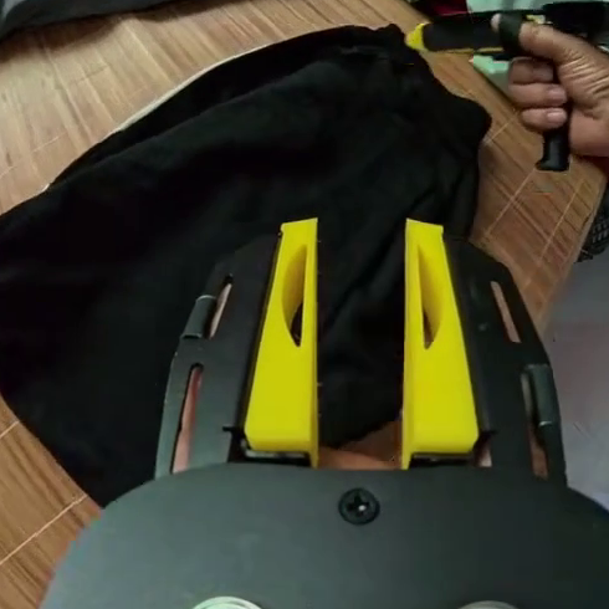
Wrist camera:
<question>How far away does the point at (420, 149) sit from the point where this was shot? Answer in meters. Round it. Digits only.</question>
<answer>0.30</answer>
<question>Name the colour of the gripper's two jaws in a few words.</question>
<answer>Bright yellow.</answer>
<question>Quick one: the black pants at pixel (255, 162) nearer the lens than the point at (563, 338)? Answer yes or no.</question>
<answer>Yes.</answer>
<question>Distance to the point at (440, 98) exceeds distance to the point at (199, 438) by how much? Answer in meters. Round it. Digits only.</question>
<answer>0.24</answer>
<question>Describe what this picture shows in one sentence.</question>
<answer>A gripper with yellow jaws is held over a black garment lying on a brown, wood-patterned surface, while a hand at the upper right holds another black and yellow tool.</answer>
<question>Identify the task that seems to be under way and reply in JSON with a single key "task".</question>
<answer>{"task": "handling or folding a garment with hand-held grippers"}</answer>
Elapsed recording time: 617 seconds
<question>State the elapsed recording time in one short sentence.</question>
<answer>The elapsed recording time is 617 seconds.</answer>
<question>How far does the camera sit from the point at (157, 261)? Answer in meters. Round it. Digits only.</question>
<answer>0.25</answer>
